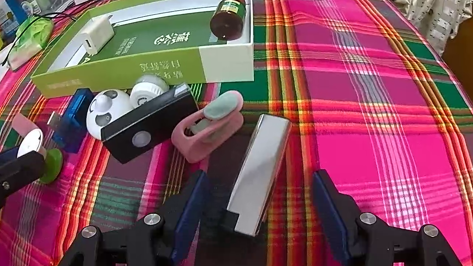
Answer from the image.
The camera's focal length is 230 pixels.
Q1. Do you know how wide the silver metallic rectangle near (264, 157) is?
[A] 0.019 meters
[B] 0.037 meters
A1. A

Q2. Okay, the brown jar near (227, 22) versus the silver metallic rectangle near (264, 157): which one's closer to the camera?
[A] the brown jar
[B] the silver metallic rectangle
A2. B

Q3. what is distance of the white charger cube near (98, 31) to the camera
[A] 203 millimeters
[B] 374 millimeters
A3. A

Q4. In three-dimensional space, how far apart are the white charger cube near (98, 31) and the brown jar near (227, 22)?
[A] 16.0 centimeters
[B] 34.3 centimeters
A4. A

